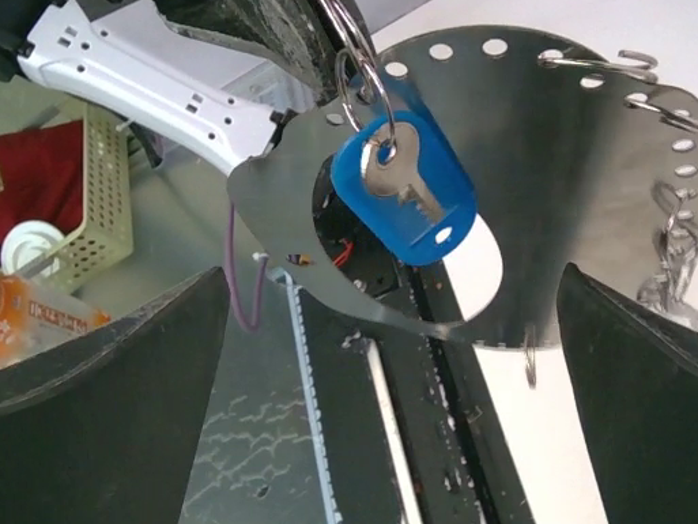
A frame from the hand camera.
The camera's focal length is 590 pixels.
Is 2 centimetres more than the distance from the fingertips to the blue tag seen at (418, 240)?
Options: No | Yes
No
